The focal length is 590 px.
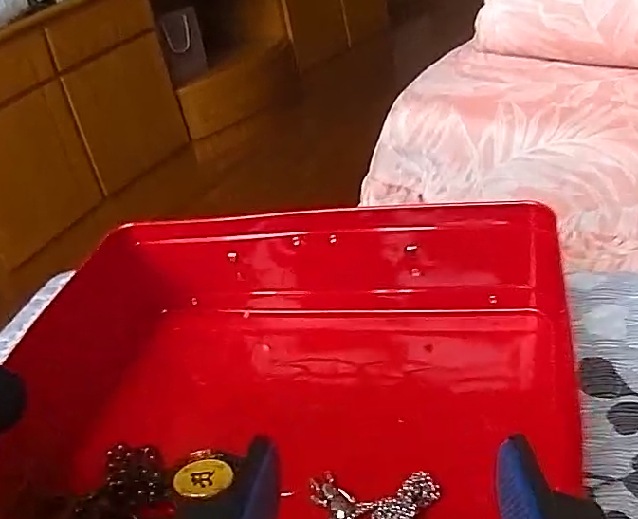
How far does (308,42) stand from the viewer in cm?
232.4

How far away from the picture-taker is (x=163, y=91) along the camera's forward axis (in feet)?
5.844

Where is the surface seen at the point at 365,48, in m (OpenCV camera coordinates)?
(0.202, -1.002, 2.644)

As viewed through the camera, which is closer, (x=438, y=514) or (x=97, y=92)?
(x=438, y=514)

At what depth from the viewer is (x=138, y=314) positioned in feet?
1.127

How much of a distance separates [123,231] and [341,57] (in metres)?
2.401

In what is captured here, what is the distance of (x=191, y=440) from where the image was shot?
0.909 feet

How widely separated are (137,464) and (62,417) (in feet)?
0.176

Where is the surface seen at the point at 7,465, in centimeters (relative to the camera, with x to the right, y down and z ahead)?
(-15.3, 9.4, 23.9)

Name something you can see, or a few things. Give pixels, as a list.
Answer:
- silver chain [390,507]

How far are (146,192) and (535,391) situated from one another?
5.347 ft

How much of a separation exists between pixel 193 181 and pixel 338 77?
889mm

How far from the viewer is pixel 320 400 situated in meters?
0.279

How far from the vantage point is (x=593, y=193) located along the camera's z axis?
0.589 meters

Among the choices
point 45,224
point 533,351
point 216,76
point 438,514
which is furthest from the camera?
point 216,76

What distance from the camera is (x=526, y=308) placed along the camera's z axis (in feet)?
0.946

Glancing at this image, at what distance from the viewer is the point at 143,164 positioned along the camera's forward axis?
178.2 cm

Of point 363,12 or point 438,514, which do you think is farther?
point 363,12
